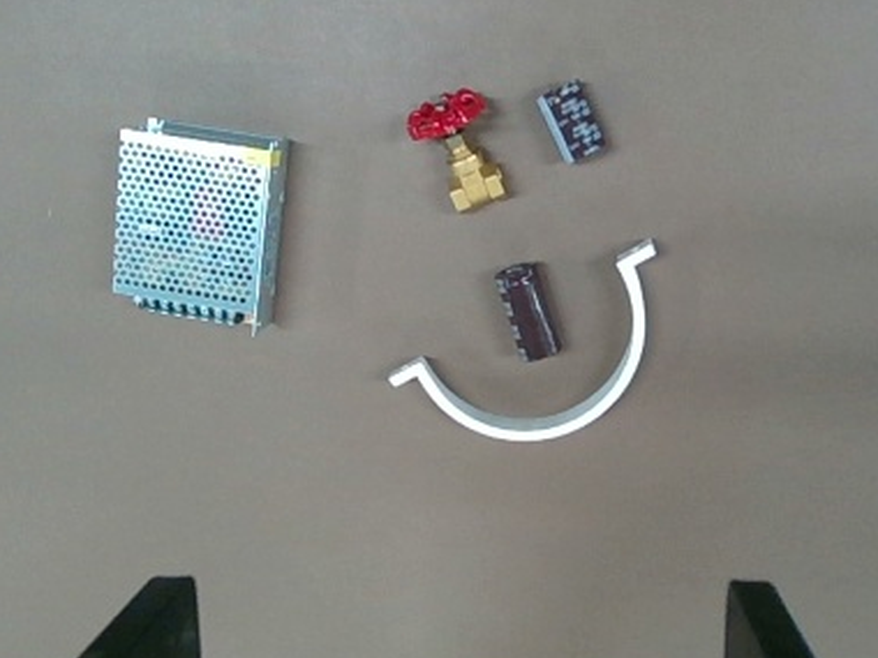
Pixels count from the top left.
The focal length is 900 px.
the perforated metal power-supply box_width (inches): 4.2
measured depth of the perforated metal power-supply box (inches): 22.7
